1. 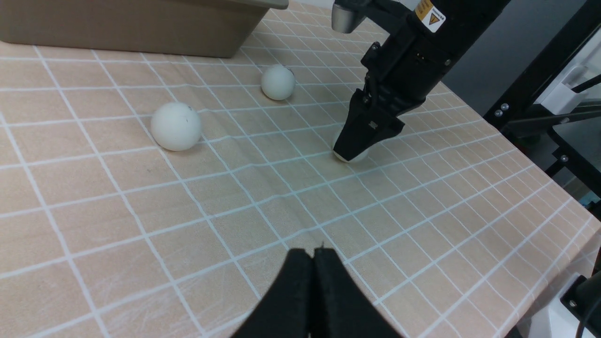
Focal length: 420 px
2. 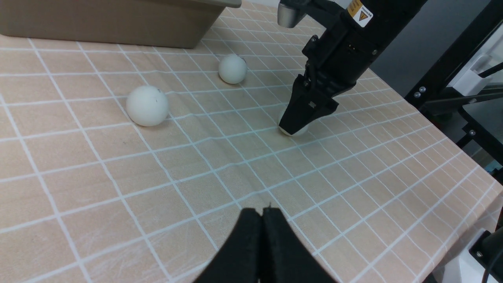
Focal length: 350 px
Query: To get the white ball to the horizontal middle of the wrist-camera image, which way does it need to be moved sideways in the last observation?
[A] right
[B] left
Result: A
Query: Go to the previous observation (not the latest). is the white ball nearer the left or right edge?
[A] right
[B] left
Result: B
